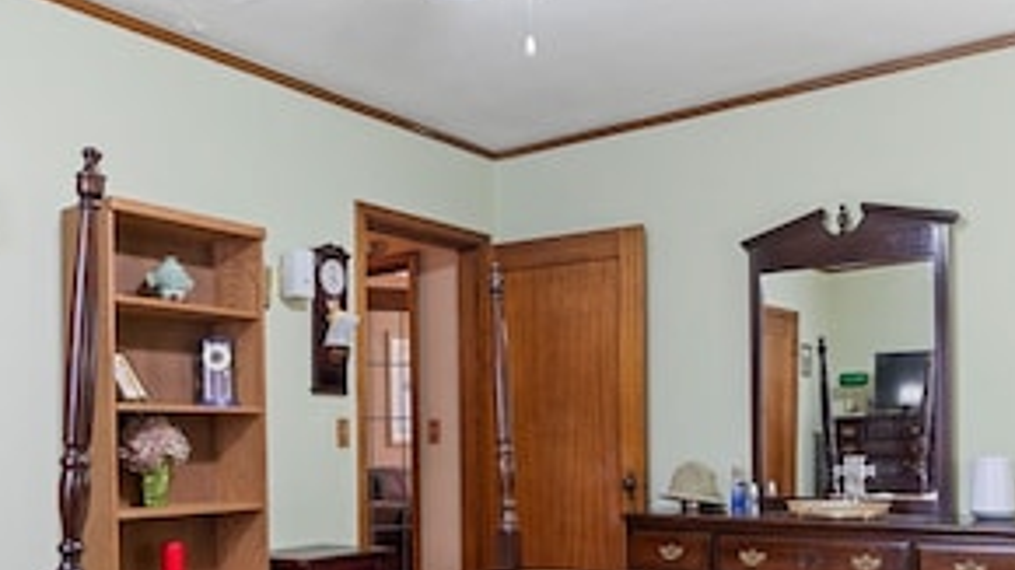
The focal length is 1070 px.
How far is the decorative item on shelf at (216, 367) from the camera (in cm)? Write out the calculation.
Endpoints: (215, 335), (215, 408)
True size ≈ 27.2 cm
Size in the image = 408 - 335 = 73 px
Depth = focal length * true size / size in the image = 1070 * 27.2 / 73 = 398.7 cm
